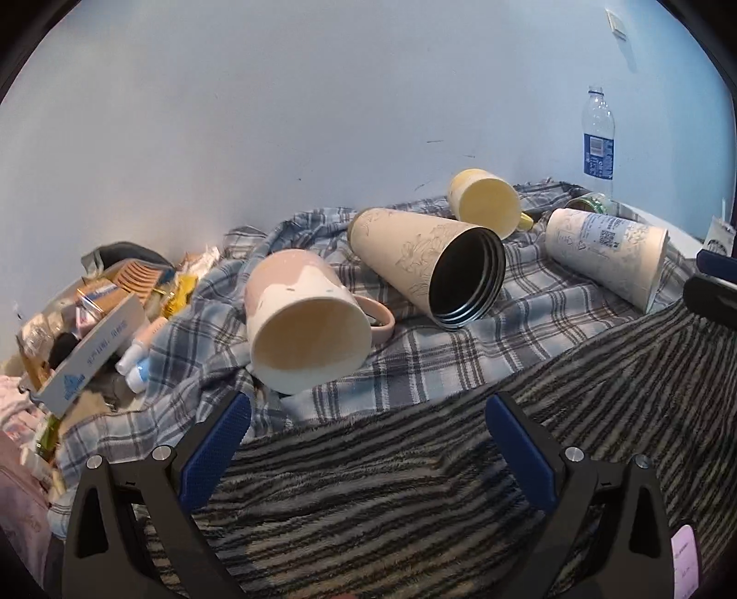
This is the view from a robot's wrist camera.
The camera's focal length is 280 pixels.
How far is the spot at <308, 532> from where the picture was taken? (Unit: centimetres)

11.0 centimeters.

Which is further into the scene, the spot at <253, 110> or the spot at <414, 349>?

The spot at <253, 110>.

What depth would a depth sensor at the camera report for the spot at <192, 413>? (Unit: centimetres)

18.5 centimeters.

